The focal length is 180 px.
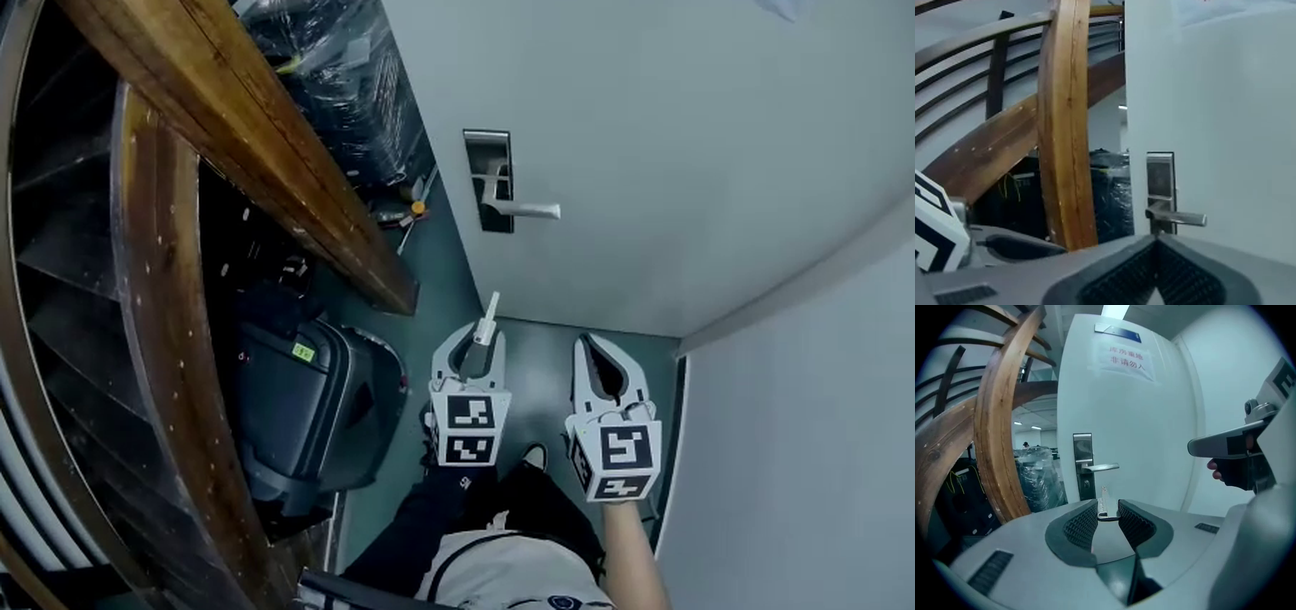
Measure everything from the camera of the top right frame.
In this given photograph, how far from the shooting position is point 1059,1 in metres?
0.638

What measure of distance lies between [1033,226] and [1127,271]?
122.4cm

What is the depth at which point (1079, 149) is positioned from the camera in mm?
719

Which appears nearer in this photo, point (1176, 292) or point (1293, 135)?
point (1176, 292)

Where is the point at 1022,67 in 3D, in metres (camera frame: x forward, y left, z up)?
(1.909, 0.942, 0.908)

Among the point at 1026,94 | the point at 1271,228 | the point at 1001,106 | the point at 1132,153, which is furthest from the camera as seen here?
the point at 1026,94

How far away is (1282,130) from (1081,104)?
658mm

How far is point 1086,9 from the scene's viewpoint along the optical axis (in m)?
0.705

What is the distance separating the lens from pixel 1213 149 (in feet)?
1.006

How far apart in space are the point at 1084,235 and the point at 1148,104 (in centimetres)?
57.6

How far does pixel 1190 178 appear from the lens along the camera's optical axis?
1.141 feet

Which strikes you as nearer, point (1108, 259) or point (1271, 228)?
point (1108, 259)

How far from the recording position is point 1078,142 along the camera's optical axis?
71.4 cm

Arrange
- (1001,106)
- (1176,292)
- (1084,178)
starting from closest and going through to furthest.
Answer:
(1176,292), (1084,178), (1001,106)

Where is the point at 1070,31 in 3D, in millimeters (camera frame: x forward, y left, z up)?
(669, 165, 476)

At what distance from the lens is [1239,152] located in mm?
269

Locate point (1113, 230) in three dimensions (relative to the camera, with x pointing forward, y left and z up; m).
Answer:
(1.183, -0.036, -0.520)

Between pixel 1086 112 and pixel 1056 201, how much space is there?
0.358m

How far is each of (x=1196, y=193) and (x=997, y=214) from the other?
1.118 metres

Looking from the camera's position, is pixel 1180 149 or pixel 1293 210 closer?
pixel 1293 210

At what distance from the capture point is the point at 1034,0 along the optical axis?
178.0 cm

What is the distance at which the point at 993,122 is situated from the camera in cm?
65.0

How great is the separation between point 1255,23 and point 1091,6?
83.0cm
